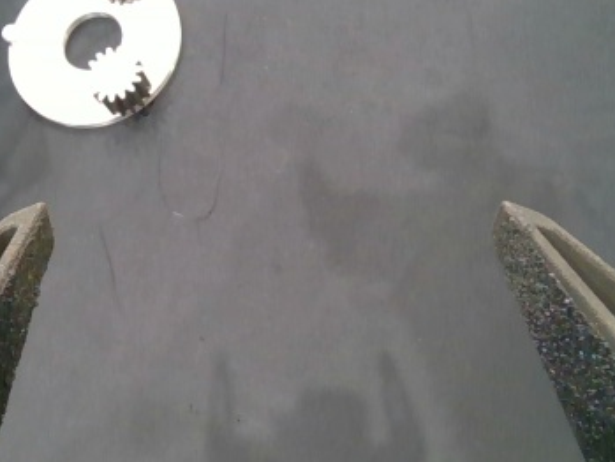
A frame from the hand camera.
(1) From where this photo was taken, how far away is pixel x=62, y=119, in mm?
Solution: 405mm
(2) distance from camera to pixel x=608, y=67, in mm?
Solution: 415mm
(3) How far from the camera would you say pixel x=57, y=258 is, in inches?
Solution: 15.3in
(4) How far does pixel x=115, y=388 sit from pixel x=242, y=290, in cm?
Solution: 10.8cm
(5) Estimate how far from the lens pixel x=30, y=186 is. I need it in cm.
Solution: 40.2cm
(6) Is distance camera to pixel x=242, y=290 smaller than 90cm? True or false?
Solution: true
